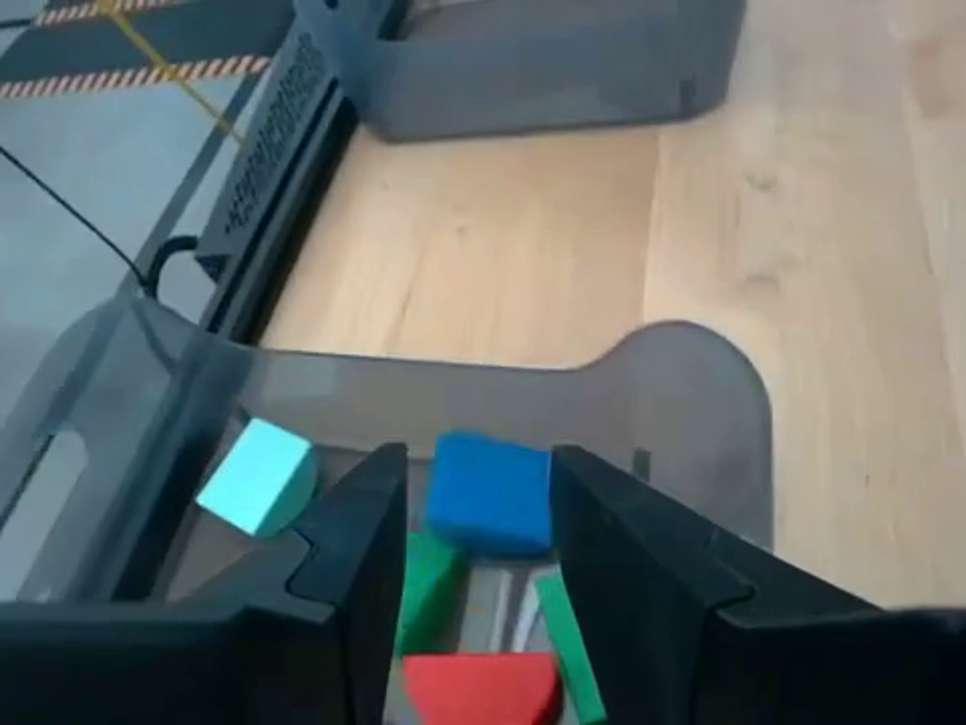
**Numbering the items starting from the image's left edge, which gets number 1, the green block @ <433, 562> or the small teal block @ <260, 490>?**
the small teal block

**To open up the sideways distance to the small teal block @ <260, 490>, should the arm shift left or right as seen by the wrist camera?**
right

